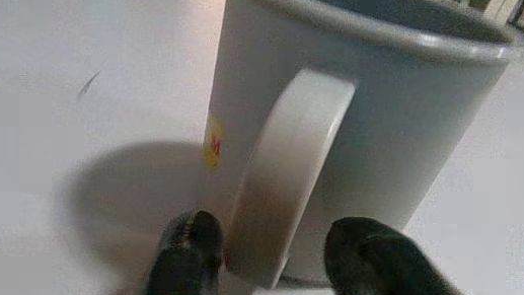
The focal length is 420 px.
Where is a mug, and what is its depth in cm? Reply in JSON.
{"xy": [353, 80], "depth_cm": 9.1}
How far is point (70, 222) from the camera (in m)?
0.133
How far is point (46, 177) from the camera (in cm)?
14.7
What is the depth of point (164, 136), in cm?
18.4
